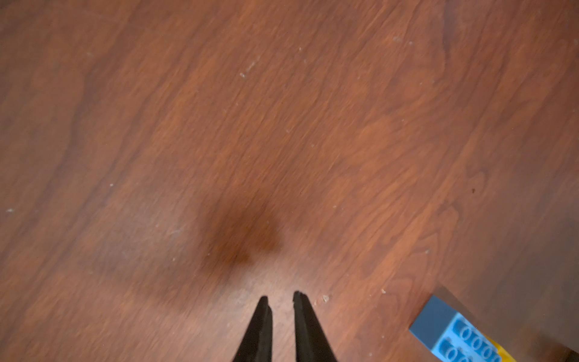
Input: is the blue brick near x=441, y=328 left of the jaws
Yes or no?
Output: No.
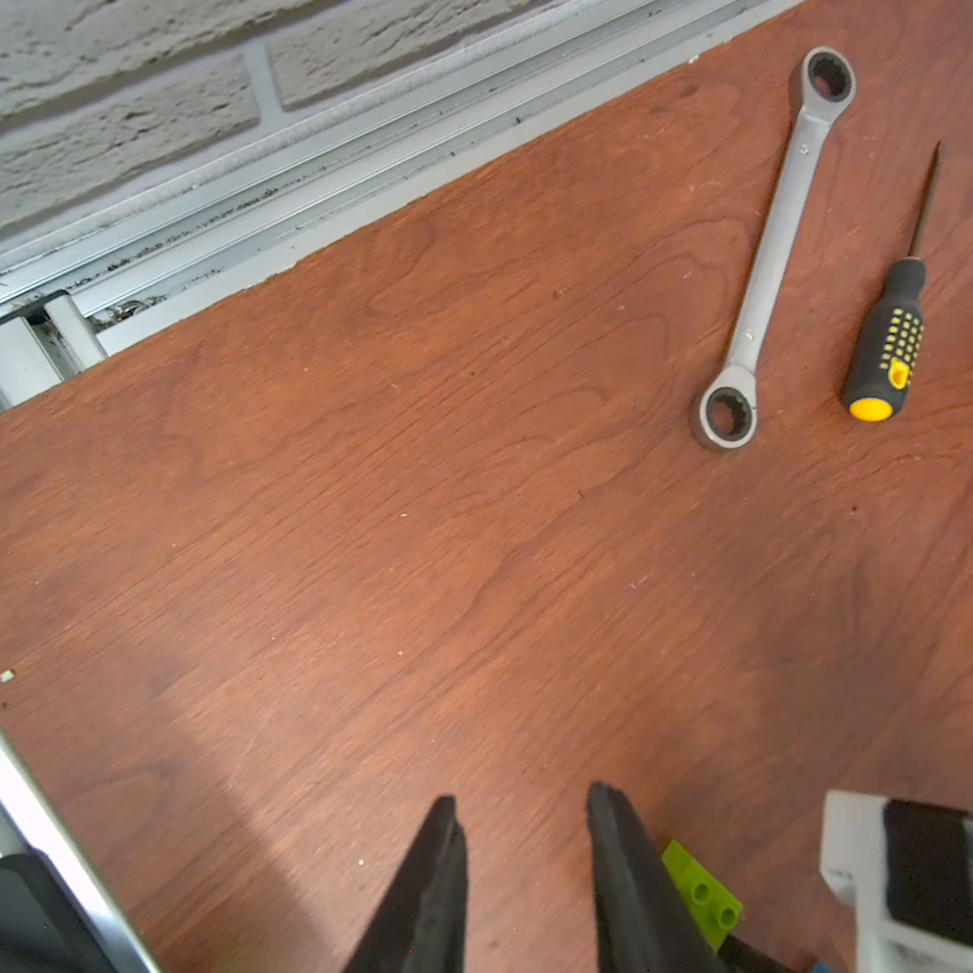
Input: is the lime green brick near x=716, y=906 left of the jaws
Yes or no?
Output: No.
